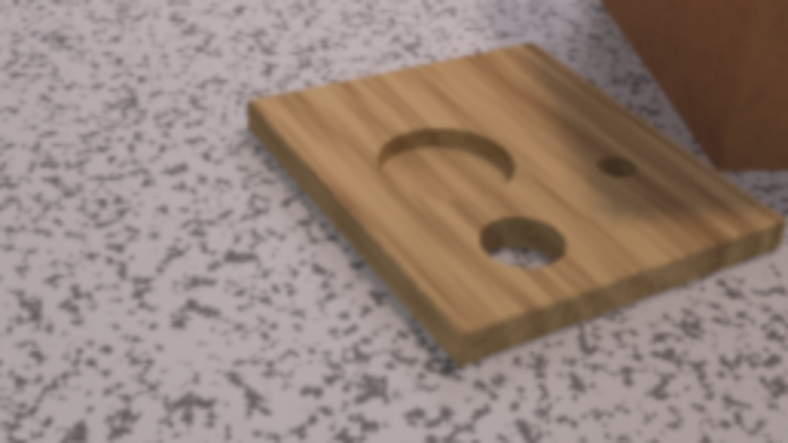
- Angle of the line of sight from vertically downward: 56°
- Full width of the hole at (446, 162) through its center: 0.032 m
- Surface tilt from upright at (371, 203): 89°
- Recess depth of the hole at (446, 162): 0.005 m
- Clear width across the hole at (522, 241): 0.019 m
